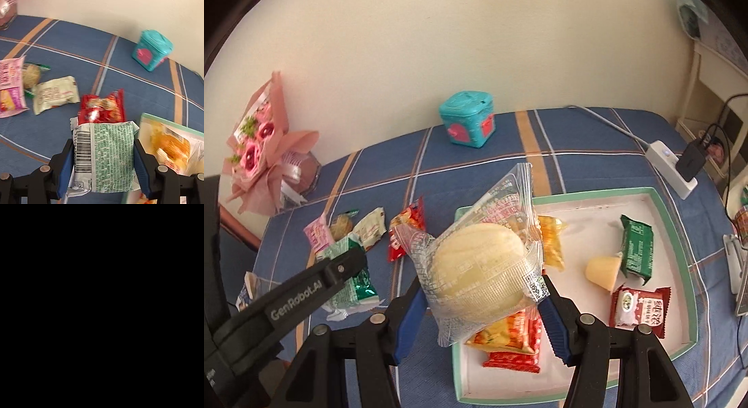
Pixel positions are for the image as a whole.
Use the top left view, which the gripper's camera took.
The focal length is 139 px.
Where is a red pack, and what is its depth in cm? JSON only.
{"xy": [103, 108], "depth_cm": 22.0}
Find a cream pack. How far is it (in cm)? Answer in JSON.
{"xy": [55, 94], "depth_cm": 23.5}
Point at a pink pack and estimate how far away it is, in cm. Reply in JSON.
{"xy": [8, 87], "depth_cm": 19.0}
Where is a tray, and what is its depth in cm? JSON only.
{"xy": [182, 128], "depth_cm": 26.2}
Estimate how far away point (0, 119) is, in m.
0.202
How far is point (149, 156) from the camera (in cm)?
9.0
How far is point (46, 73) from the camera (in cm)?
26.6
